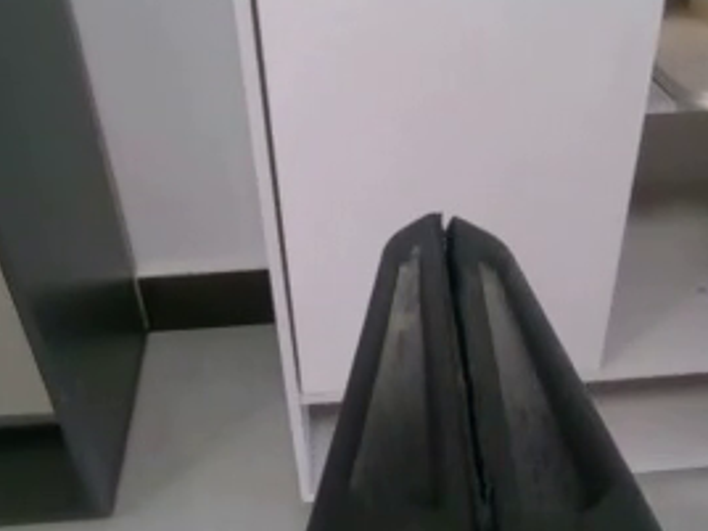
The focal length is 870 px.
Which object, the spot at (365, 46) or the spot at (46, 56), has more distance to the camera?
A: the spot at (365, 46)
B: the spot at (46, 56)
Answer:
B
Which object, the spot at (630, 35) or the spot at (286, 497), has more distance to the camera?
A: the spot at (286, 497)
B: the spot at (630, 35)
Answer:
A
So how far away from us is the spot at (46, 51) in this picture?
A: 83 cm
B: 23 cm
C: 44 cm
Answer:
A
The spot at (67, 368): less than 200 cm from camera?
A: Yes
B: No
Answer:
A
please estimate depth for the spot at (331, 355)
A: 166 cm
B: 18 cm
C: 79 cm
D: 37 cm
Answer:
C
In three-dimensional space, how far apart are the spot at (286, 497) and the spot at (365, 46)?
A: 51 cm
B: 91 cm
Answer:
A
